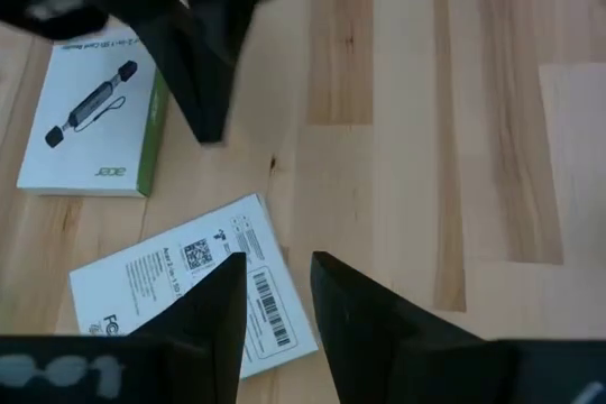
What horizontal-and-vertical displacement aligns the gripper with the white printed box at (158, 276)? Answer in a sentence.
=> Move the gripper 0.059 m left and 0.047 m down.
What is the remaining forward travel for the fingers to reach the white printed box at (158, 276)? Tell me briefly.
=> Something like 0.074 m.
